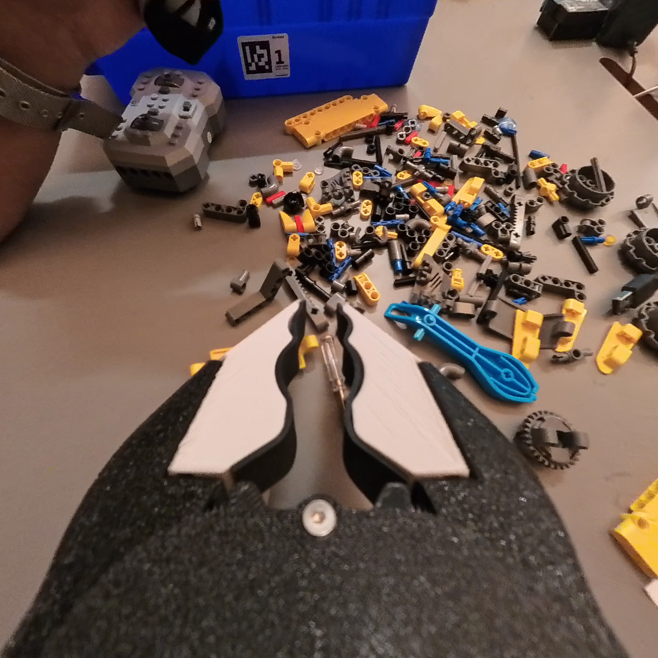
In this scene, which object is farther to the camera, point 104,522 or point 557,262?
point 557,262

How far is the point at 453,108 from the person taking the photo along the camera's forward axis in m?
0.283

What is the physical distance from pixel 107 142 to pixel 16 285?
0.110 m

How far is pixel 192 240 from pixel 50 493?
16.5 centimetres

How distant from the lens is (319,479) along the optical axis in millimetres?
153

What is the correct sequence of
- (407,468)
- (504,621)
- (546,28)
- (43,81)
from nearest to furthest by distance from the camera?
(504,621) < (407,468) < (43,81) < (546,28)

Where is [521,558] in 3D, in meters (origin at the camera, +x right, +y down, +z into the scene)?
(0.033, 0.040, 0.050)

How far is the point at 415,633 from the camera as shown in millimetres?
39

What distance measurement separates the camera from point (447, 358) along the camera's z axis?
0.184m

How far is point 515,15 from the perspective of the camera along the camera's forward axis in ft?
1.176

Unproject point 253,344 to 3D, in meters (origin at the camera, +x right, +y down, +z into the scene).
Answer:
(-0.027, 0.005, 0.103)

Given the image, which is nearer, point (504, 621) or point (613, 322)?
point (504, 621)

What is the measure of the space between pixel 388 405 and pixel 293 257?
0.490ft

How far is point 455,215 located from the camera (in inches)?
8.49

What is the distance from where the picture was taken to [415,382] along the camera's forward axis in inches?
3.43

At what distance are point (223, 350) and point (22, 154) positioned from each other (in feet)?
0.527

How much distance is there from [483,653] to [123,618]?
0.162ft

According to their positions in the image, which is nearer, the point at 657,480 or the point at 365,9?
the point at 657,480

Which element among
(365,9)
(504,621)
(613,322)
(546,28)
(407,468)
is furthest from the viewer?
(546,28)

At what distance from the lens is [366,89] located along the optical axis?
28.9 centimetres

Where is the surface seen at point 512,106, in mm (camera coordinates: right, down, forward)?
(179, -217, 289)

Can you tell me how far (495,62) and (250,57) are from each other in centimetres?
26.1

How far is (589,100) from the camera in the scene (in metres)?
0.298
